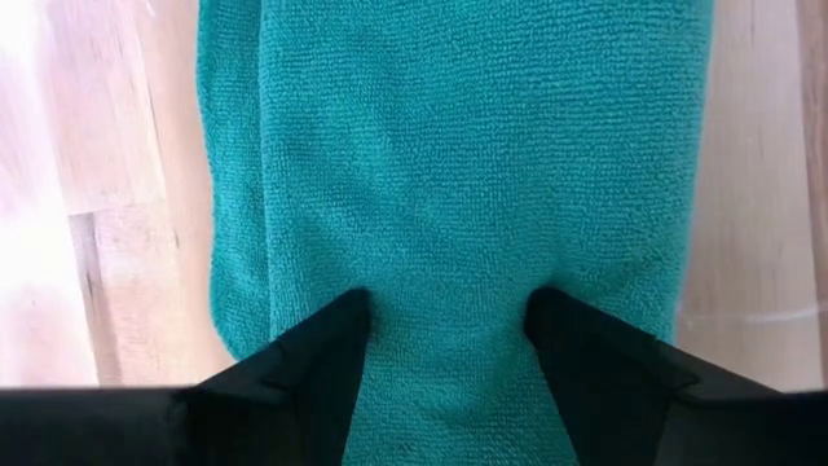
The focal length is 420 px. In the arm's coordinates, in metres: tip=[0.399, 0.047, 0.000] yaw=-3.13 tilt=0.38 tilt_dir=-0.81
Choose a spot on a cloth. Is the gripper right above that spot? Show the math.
Cloth: pixel (446, 350)
Where the gripper would land: (456, 310)
Offset right in the image ≈ -0.001 m
Offset up in the image ≈ -0.010 m
Image right, in the arm's axes = (cos(yaw), sin(yaw)) = (cos(-3.13), sin(-3.13)) = (-1.000, -0.012)
Image up, in the arm's axes = (-sin(yaw), cos(yaw)) = (0.012, -1.000)
Move = offset right × image right + offset up × image up = -0.001 × (-1.000, -0.012) + (-0.010) × (0.012, -1.000) = (0.001, 0.010) m
Target = tip + move = (0.399, 0.047) + (0.001, 0.010) = (0.400, 0.057) m
Length of the move = √(0.001² + 0.010²) = 0.010 m
Lined up (within 0.02 m)? 0.010 < 0.02, so yes
